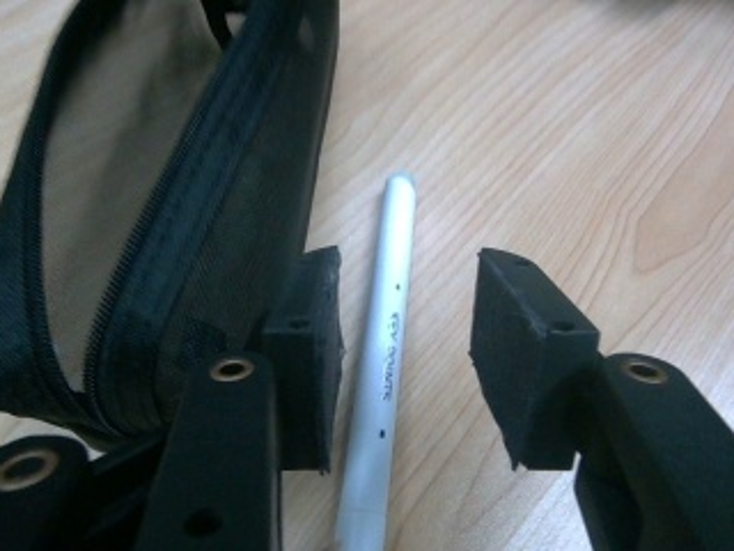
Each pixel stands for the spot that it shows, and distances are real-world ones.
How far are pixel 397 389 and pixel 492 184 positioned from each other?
9.6cm

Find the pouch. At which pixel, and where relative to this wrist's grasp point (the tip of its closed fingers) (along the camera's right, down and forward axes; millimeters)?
(152, 216), offset (-54, -20, -10)

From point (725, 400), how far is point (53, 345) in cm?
18.3

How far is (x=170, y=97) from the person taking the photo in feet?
0.687

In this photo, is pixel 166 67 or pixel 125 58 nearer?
pixel 125 58

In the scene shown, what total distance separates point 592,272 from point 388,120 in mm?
108

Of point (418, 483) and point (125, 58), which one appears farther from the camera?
point (125, 58)

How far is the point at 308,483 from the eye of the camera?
14.1 cm

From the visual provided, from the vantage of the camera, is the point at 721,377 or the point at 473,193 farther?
the point at 473,193

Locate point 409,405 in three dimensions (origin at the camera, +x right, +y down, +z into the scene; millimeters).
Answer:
(13, 40, 153)

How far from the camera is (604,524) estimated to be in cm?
6.7

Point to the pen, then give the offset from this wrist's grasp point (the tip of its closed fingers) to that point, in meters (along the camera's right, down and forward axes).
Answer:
[384, 345], offset (-0.003, 0.014, 0.041)

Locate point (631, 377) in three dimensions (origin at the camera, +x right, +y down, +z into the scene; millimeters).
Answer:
(37, 14, 69)

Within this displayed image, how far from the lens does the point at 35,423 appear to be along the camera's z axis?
0.151 m

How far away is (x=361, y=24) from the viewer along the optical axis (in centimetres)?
26.5

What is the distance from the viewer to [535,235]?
18.7cm

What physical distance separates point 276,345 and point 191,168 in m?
0.053

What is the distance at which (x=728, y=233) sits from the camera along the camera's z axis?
0.610ft

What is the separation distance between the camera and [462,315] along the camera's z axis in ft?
0.556
